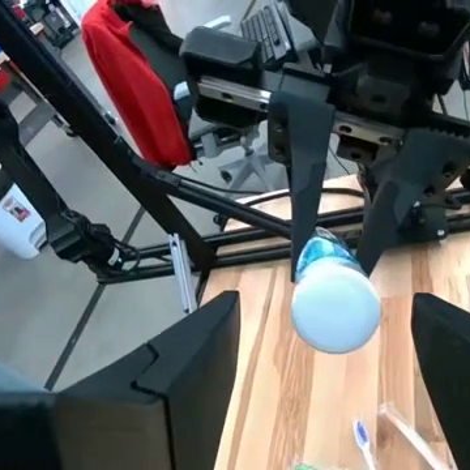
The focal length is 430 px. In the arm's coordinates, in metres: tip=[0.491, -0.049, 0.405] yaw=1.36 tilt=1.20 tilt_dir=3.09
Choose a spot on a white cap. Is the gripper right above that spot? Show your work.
White cap: at (336, 306)
Where the gripper would land: (327, 309)
Offset right in the picture ≈ 0.004 m
Offset up in the picture ≈ -0.003 m
Picture right, in the arm's axes = (cos(yaw), sin(yaw)) = (cos(1.36), sin(1.36)) = (0.209, 0.978)
Picture up, in the arm's axes = (-sin(yaw), cos(yaw)) = (-0.978, 0.209)
Move = offset right * picture right + offset up * picture up = 0.004 * (0.209, 0.978) + (-0.003) * (-0.978, 0.209) = (0.004, 0.003) m
Goal = tip + move = (0.491, -0.049) + (0.004, 0.003) = (0.495, -0.046) m
Length of the move = sqrt(0.004^2 + 0.003^2) = 0.005 m
Lined up (within 0.02 m)? 0.005 < 0.02, so yes
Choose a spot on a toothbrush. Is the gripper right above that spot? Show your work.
Toothbrush: at (359, 430)
Where the gripper would land: (327, 309)
Offset right in the picture ≈ -0.091 m, after correcting for the viewing angle (in raw pixels, the point is right of the landing spot)
Offset up in the picture ≈ 0.135 m, after correcting for the viewing angle (in raw pixels, the point is below the landing spot)
Picture right, in the arm's axes = (cos(yaw), sin(yaw)) = (cos(1.36), sin(1.36)) = (0.209, 0.978)
Picture up, in the arm's axes = (-sin(yaw), cos(yaw)) = (-0.978, 0.209)
Move = offset right * picture right + offset up * picture up = -0.091 * (0.209, 0.978) + 0.135 * (-0.978, 0.209) = (-0.151, -0.061) m
Goal = tip + move = (0.491, -0.049) + (-0.151, -0.061) = (0.340, -0.110) m
Length of the move = sqrt((-0.151)^2 + (-0.061)^2) = 0.163 m
Lined up (within 0.02 m)? 0.163 >= 0.02, so no
